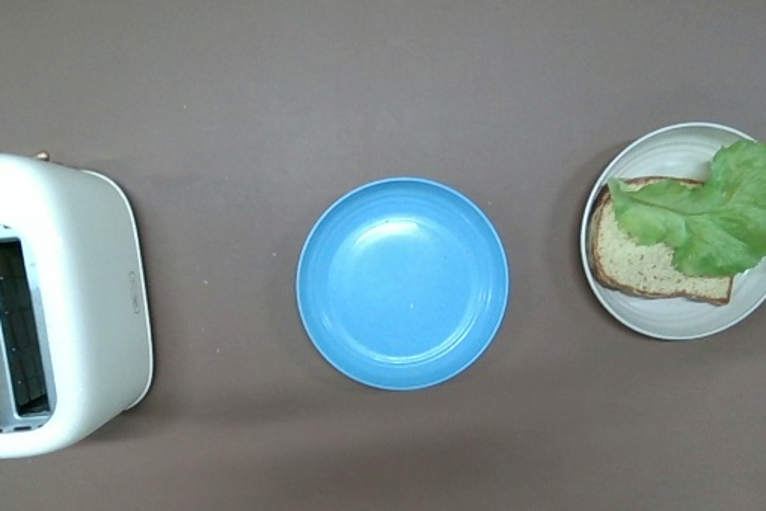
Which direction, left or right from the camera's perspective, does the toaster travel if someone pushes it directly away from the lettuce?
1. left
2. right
1
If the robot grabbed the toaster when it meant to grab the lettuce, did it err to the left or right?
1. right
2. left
2
